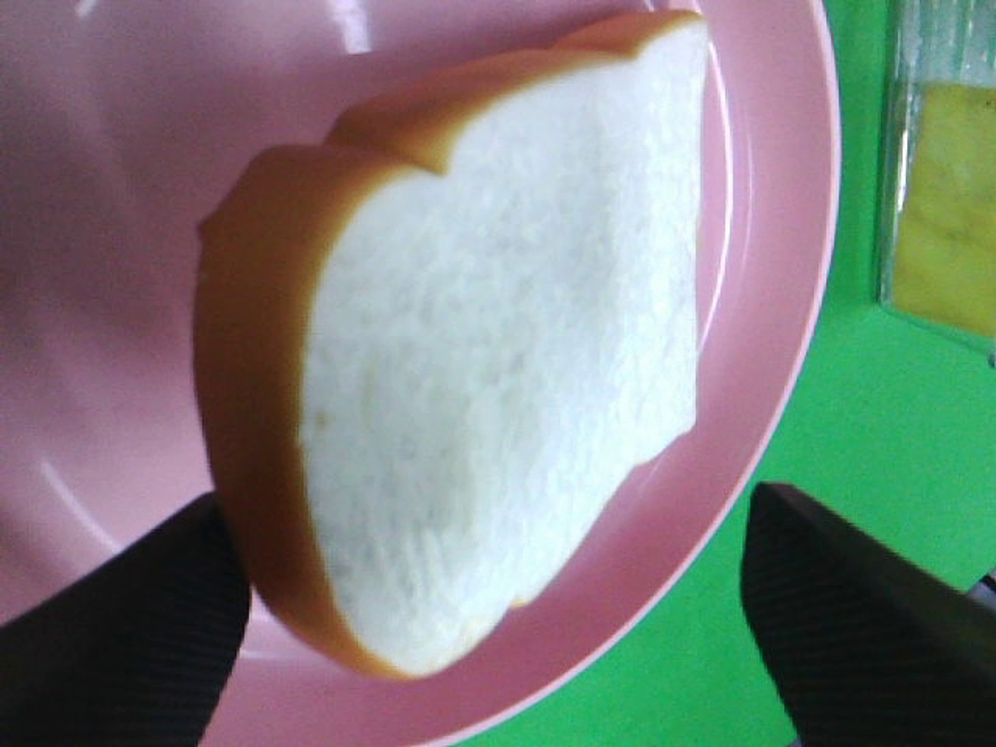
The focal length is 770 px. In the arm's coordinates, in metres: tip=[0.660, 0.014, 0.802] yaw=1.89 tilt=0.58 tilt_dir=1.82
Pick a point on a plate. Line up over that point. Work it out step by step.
Plate: at (140, 105)
Where the gripper would land: (338, 390)
Gap right in the picture ≈ -0.032 m
Gap up in the picture ≈ 0.060 m
Picture right, in the arm's axes = (cos(yaw), sin(yaw)) = (cos(1.89), sin(1.89)) = (-0.314, 0.949)
Picture up, in the arm's axes = (-sin(yaw), cos(yaw)) = (-0.949, -0.314)
Move = gap right * picture right + gap up * picture up = -0.032 * (-0.314, 0.949) + 0.060 * (-0.949, -0.314) = (-0.047, -0.049) m
New position = tip + move = (0.660, 0.014) + (-0.047, -0.049) = (0.613, -0.035) m
Distance to move = sqrt((-0.047)^2 + (-0.049)^2) = 0.068 m
Lined up before the move (within 0.02 m)? 0.068 >= 0.02, so no
